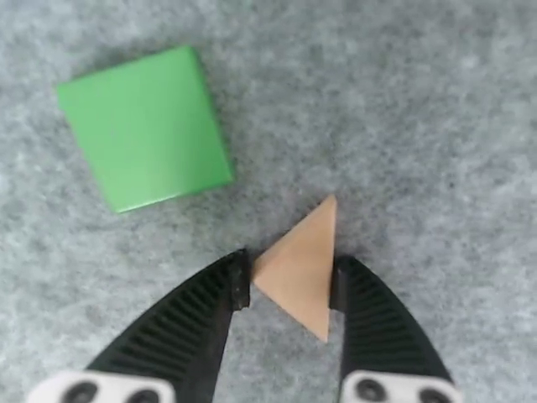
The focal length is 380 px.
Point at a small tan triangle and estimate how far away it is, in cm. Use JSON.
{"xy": [298, 263], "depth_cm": 11.4}
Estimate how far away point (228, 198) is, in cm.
11.6
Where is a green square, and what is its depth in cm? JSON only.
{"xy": [144, 126], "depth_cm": 9.8}
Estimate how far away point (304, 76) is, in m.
0.102
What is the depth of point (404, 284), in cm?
12.6
